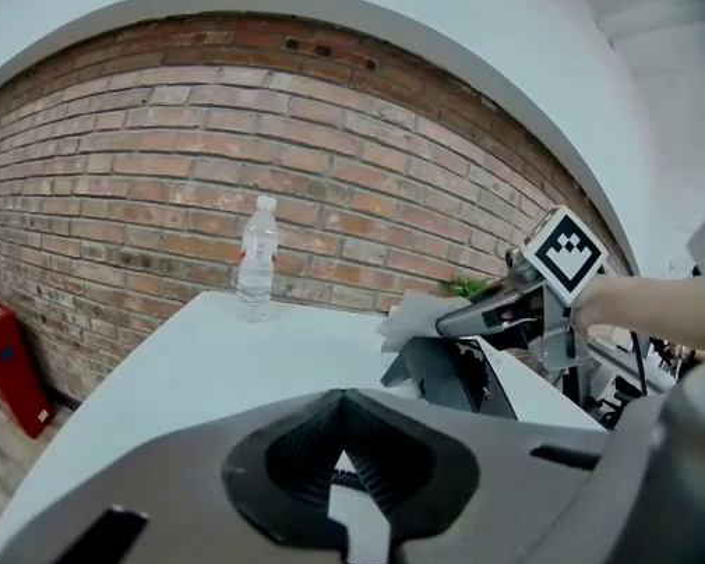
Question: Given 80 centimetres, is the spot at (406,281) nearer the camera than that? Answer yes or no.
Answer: yes

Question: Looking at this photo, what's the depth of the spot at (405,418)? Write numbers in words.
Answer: seven centimetres

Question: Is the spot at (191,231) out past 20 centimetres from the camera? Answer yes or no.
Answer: yes

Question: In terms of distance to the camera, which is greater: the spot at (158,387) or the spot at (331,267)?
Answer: the spot at (331,267)

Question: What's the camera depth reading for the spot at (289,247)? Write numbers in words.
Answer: forty-seven centimetres

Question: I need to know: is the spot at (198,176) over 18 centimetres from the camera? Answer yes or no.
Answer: yes

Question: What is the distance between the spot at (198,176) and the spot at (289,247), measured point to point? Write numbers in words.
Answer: twenty-seven centimetres

